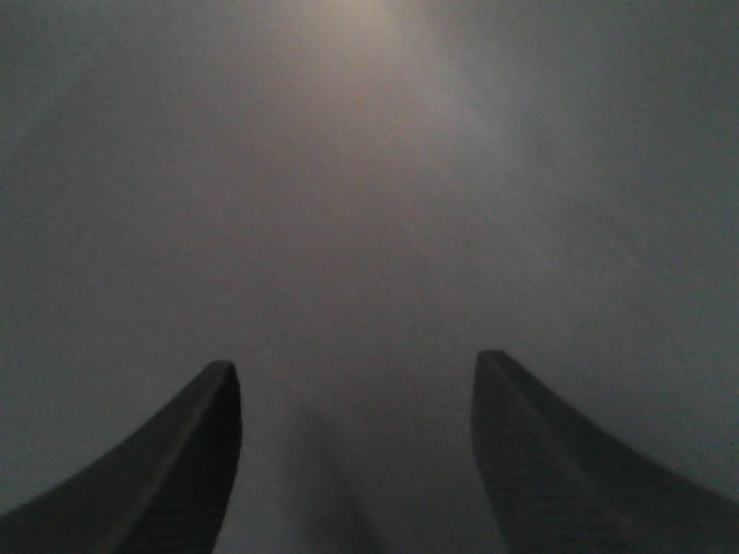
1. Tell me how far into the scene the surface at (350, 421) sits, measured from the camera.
15.4 cm
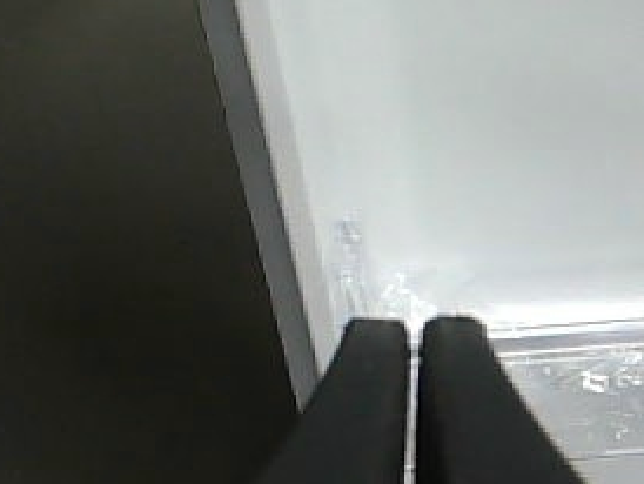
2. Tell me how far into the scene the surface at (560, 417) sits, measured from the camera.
49.6 cm
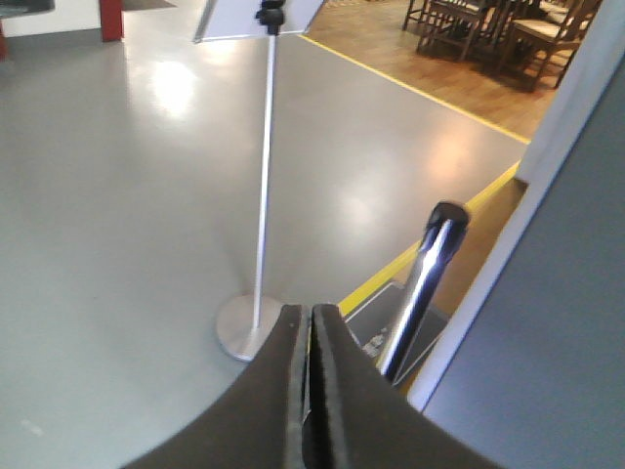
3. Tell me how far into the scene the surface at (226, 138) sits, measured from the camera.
267.8 cm
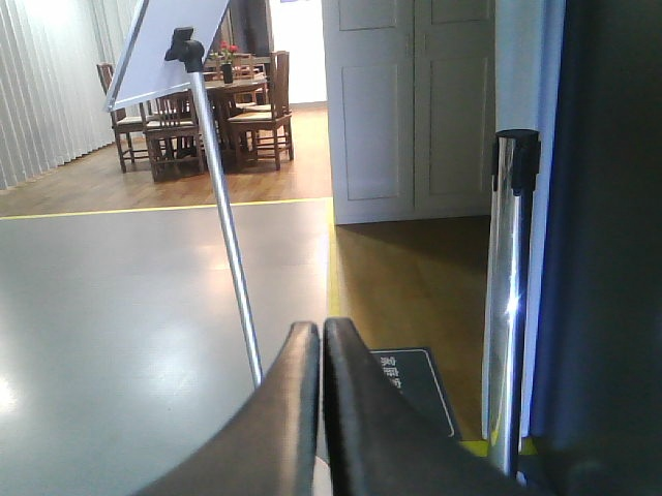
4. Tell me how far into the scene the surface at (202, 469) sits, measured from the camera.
6.2 cm
